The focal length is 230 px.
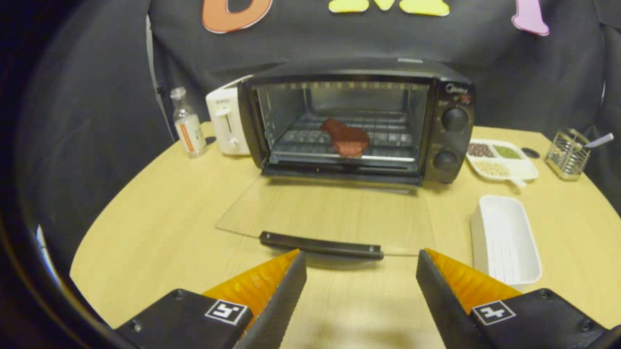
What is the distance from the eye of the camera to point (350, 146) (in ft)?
1.183

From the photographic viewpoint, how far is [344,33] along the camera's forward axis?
0.543 metres

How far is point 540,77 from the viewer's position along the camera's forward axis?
0.396 m

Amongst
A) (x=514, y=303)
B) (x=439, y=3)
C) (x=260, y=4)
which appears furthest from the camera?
(x=260, y=4)

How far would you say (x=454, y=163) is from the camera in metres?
0.287

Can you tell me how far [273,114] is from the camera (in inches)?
15.67

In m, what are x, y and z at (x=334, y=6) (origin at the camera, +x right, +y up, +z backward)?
(0.030, 0.560, -0.502)

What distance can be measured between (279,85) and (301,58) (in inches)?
15.45

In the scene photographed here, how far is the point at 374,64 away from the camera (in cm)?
31.8

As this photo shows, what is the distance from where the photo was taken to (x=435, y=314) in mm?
87

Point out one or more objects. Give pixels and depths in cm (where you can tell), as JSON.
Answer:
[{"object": "toaster oven", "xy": [358, 121], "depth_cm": 48.5}, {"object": "table", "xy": [150, 240]}]

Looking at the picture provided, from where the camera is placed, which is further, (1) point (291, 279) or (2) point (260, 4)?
(2) point (260, 4)

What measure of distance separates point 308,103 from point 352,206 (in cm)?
32.6

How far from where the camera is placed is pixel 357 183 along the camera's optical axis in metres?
0.388

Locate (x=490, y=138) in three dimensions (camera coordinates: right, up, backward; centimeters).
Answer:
(45.1, 10.3, -45.0)

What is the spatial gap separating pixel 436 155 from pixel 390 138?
11.7 centimetres

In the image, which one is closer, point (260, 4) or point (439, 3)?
point (439, 3)

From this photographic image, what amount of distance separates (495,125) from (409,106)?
0.414 meters
